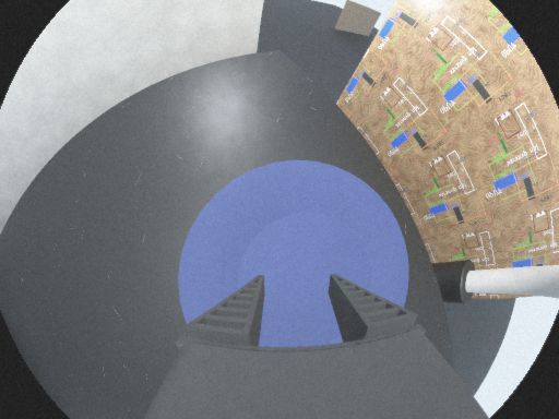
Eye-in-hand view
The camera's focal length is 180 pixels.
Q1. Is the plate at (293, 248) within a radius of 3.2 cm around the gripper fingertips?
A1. Nope

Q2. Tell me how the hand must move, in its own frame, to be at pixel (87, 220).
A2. Left: 26.4 cm, up: 2.6 cm and forward: 4.1 cm

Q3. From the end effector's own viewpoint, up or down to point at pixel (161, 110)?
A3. Up

